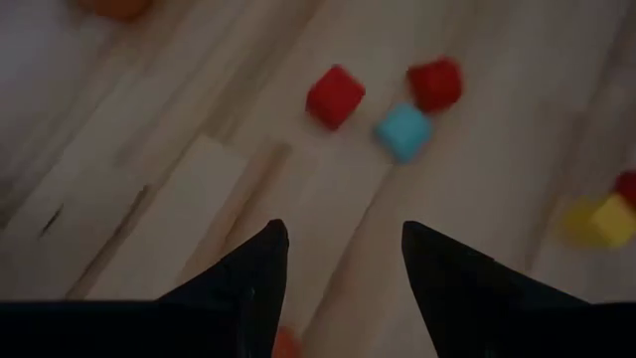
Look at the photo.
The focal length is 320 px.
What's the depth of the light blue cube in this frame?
The distance from the camera to the light blue cube is 9.4 inches.
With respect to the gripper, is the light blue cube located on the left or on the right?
The light blue cube is positioned to the gripper's right.
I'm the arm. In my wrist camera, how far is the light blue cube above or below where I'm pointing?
In the gripper frame, the vertical correction needed to align with the light blue cube is 0.4 inches up.
